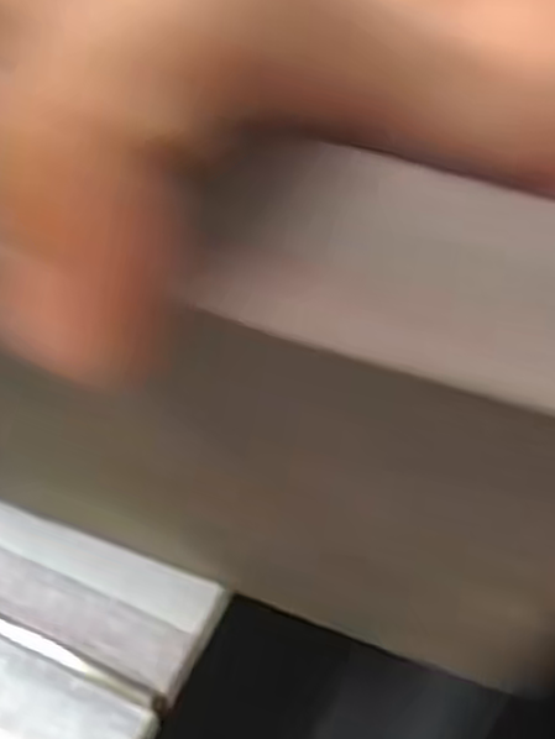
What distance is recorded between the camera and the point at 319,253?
85 mm

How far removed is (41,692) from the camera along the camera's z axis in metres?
0.13

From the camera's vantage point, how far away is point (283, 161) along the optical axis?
0.292ft

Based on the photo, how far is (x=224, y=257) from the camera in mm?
84

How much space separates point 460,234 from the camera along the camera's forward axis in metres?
0.09

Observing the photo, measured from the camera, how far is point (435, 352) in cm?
7.8

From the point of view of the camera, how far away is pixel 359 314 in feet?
0.27

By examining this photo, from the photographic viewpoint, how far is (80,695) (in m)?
0.13

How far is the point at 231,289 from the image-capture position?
83 mm
